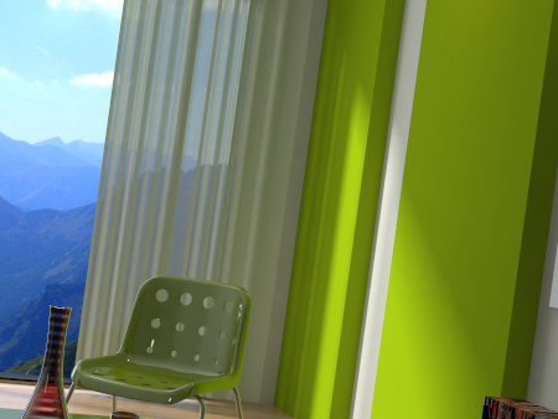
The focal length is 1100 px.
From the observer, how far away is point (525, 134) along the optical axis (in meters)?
3.88

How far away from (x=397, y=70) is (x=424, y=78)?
59 centimetres

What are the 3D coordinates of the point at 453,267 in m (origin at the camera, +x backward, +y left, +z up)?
(-4.27, -0.68, -0.23)

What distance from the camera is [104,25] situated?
11888mm

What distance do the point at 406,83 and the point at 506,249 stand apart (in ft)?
5.07

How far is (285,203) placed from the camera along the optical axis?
6.16 m

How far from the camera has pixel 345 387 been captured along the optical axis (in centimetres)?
533

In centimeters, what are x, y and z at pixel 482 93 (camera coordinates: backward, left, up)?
(-424, -79, 45)

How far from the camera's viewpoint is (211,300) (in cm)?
590

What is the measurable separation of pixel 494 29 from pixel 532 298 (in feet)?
3.54

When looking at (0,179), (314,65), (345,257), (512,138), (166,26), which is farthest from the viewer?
(0,179)

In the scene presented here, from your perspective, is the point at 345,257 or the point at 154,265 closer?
the point at 345,257

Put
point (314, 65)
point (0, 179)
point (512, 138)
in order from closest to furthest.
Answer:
1. point (512, 138)
2. point (314, 65)
3. point (0, 179)

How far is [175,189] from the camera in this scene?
584 centimetres

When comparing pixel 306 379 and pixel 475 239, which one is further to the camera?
pixel 306 379

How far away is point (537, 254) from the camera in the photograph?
3.82m

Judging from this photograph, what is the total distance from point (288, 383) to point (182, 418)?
2.59 ft

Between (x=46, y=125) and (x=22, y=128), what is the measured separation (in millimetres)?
246

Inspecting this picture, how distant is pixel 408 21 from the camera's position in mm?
5310

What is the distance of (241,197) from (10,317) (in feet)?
21.3

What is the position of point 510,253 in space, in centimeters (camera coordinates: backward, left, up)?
(-386, -82, -16)

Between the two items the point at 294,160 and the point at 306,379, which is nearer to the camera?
the point at 306,379

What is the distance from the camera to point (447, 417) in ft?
13.6
